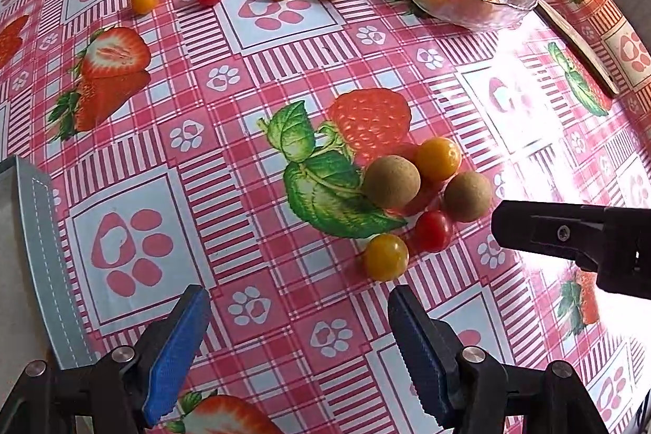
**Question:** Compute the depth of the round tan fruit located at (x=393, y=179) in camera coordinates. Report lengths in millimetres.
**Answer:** about 139 mm

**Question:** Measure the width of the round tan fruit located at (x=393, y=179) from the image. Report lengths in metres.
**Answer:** about 0.026 m

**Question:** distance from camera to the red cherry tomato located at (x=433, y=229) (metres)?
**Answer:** about 0.140 m

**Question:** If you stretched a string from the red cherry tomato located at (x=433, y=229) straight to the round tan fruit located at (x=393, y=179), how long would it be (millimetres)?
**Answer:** about 30 mm

